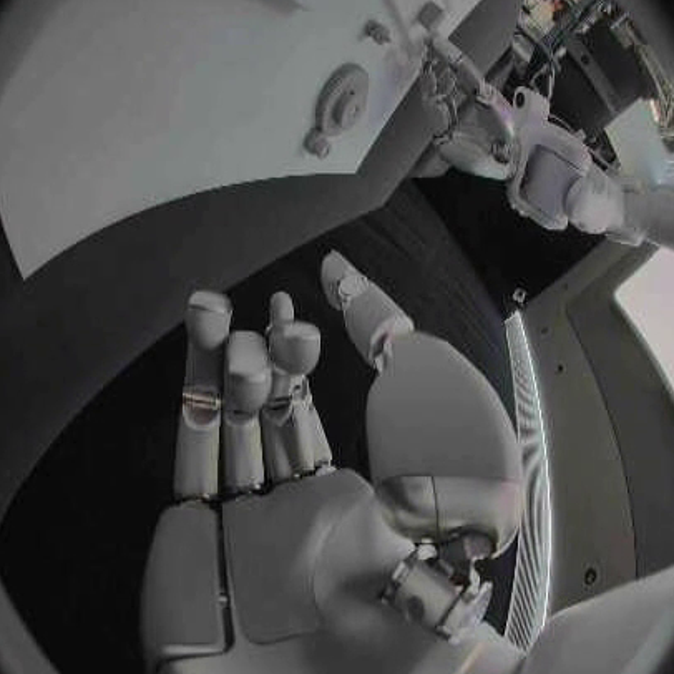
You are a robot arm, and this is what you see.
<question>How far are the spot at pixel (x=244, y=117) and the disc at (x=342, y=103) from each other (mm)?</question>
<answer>~85 mm.</answer>
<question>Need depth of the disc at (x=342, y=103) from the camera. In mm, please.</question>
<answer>~149 mm.</answer>
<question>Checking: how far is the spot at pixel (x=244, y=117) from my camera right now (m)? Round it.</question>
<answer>~0.11 m.</answer>
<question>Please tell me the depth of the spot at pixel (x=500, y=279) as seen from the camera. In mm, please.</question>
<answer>~2350 mm.</answer>
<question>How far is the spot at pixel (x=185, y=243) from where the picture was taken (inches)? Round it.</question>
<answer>~6 in.</answer>
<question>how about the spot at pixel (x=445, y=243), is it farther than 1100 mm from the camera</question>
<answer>Yes.</answer>
